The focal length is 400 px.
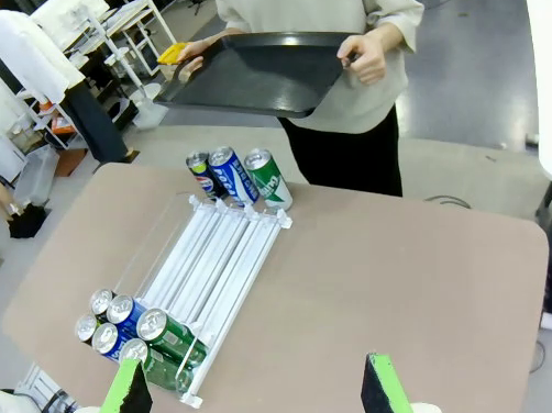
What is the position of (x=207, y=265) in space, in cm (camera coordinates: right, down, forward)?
(-13.2, 11.2, 75.4)

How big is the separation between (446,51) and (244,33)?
2.061 m

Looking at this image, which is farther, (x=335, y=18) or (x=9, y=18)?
(x=9, y=18)

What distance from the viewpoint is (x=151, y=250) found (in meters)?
0.845

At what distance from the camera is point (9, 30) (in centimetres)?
177.9

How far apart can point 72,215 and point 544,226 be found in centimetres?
177.1

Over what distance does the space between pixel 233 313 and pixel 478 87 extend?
6.837 feet

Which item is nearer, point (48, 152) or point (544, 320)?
point (544, 320)

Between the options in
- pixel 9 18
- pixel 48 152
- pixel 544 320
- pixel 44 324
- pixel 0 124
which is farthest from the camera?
pixel 0 124

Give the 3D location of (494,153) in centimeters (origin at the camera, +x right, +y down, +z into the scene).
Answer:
(106.8, -27.9, 175.8)

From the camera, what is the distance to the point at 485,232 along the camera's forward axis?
600mm

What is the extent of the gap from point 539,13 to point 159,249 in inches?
50.43

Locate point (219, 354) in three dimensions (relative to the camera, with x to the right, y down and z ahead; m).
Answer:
(-0.094, 0.245, 0.631)

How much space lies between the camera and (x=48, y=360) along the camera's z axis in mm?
757

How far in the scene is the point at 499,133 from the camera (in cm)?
181.4

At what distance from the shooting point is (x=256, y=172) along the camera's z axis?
27.48 inches

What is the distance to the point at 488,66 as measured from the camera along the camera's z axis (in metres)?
2.156

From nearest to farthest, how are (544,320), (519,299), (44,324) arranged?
1. (519,299)
2. (44,324)
3. (544,320)

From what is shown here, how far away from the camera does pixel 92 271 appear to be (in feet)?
2.879

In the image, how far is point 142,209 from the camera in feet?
3.107

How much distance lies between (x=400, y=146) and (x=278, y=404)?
168.0 cm

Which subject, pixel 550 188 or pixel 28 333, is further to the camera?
pixel 550 188

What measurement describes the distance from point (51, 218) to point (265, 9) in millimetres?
2700
